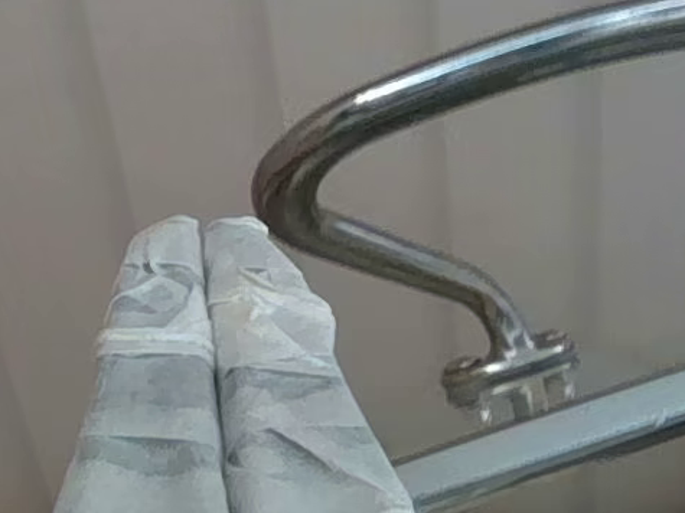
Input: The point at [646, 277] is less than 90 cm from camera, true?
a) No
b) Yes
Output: b
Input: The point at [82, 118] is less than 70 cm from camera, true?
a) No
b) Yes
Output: b
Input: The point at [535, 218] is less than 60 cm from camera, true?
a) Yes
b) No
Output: a
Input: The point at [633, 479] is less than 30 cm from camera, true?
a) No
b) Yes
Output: a
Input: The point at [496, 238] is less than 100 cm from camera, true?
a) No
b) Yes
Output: b
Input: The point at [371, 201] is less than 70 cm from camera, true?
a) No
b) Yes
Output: b
